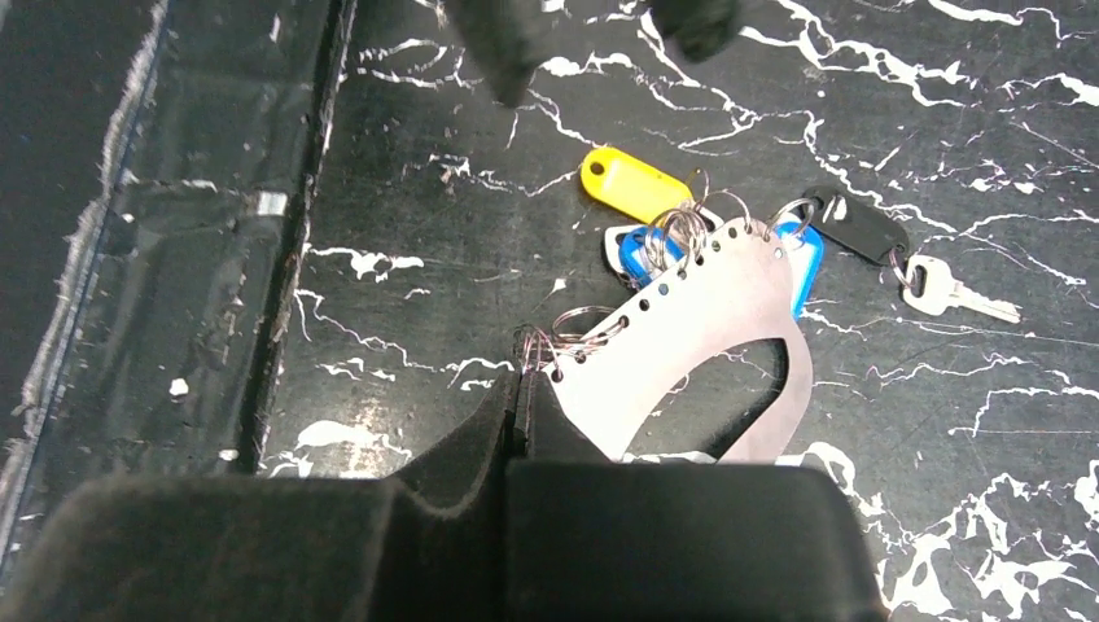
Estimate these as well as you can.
the yellow tag width estimate = 2.1 cm
the blue-tagged key @ [639, 268] depth (from camera) = 21.3 cm
depth of the silver key @ [944, 294] = 23.2 cm
depth at the yellow tag = 21.8 cm
the yellow tag actual length = 3.9 cm
the yellow tag @ [624, 182] to the blue-tagged key @ [639, 268] straight line = 3.5 cm
